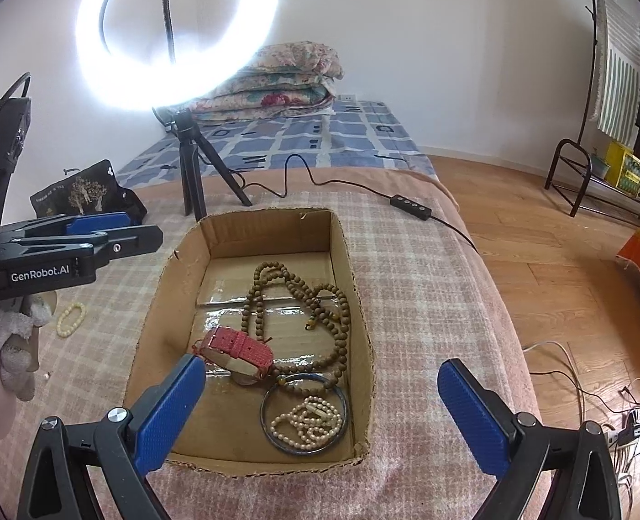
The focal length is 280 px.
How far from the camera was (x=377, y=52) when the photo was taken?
47.21 inches

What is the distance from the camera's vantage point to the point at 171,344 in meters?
0.23

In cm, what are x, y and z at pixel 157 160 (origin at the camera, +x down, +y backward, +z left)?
(-33.6, -77.8, 53.4)

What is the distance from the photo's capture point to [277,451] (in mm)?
178

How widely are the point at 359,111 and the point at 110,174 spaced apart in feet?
3.52

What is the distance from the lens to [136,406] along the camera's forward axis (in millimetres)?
66

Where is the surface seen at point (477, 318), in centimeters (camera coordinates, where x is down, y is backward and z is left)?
(6.1, -26.5, -17.0)

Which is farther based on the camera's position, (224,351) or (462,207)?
(462,207)

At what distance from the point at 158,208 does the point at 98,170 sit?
159 mm

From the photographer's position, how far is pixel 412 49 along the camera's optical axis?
45.65 inches

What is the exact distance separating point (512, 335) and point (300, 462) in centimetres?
26.7

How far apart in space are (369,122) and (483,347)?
0.95 metres

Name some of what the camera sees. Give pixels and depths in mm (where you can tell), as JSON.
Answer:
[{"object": "red watch", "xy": [238, 346], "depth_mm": 188}, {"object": "pearl necklace", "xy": [308, 419]}, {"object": "yellow bead bracelet", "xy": [70, 317]}, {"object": "cardboard box", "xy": [267, 227], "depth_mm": 330}, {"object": "brown bead necklace", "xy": [300, 295]}]

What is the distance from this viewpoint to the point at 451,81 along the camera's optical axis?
124.0 centimetres

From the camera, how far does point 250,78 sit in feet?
3.03

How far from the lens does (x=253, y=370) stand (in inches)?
8.62

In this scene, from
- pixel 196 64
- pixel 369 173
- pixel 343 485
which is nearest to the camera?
pixel 343 485

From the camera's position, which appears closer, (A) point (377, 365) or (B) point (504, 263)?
(A) point (377, 365)
